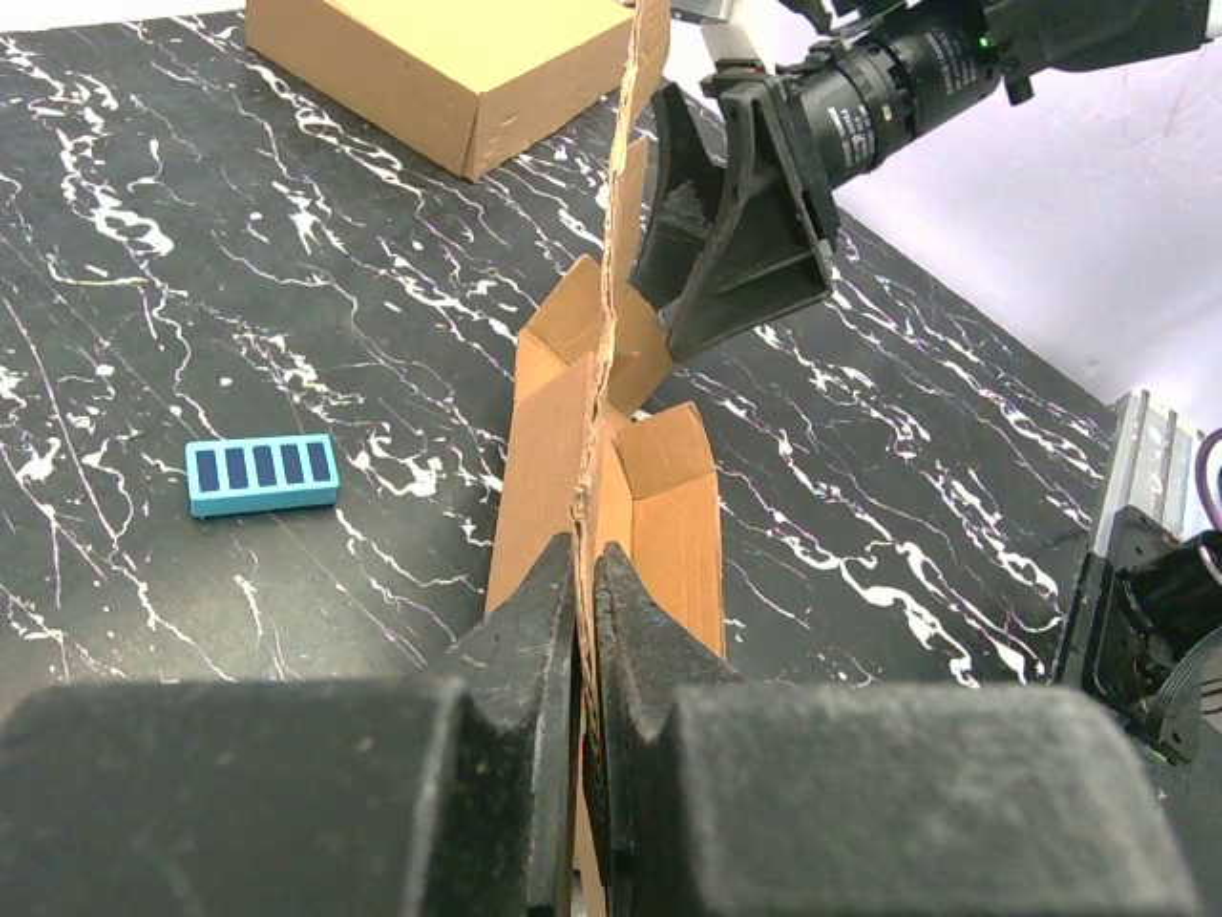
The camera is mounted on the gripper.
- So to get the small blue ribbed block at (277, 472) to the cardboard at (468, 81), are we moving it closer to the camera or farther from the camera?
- farther
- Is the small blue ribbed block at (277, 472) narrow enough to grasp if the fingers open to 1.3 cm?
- no
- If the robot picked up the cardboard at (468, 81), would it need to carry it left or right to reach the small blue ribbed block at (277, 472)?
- left
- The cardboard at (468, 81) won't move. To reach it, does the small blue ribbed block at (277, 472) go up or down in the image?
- up
